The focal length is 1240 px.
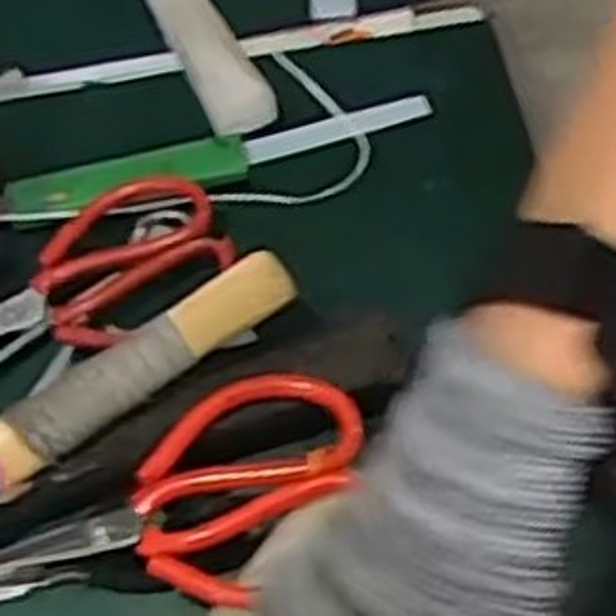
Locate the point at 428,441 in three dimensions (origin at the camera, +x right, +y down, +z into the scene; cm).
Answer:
(2.9, 3.2, 30.0)

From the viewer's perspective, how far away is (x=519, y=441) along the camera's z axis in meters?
0.289

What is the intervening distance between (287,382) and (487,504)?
237 mm

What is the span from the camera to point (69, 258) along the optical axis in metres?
0.584

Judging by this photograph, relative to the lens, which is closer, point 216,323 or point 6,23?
point 216,323

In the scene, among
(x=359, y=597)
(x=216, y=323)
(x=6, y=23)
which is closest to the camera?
(x=359, y=597)

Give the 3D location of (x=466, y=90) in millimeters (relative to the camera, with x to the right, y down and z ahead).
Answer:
(81, -112, 631)

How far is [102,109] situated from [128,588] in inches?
9.62

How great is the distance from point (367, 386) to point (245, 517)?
0.079 metres

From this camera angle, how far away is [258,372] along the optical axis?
53.3cm

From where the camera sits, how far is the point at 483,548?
293 mm

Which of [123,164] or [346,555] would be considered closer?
[346,555]

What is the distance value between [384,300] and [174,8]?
7.58 inches

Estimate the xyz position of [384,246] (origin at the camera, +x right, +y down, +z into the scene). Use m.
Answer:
(0.037, -0.030, 0.599)

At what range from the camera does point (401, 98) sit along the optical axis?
0.633 meters

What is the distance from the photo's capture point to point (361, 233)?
600mm

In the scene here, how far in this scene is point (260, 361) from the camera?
21.47 inches

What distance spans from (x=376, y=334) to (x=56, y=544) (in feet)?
0.515

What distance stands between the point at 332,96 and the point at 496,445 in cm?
37.1

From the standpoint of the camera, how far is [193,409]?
0.527 meters

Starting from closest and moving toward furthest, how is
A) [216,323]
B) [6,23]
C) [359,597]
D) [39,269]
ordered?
[359,597] < [216,323] < [39,269] < [6,23]

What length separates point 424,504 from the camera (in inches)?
11.66
